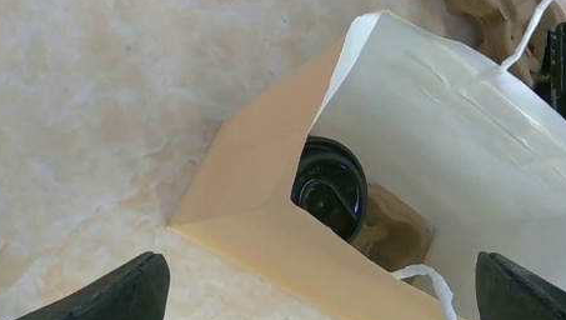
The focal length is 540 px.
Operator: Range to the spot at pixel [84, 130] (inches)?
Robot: 17.7 inches
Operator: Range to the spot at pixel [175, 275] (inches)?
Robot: 18.1 inches
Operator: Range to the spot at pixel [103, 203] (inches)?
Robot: 17.6 inches
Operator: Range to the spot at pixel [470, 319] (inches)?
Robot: 16.2 inches
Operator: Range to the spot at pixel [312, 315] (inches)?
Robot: 19.7 inches
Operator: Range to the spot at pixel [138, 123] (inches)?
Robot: 18.5 inches
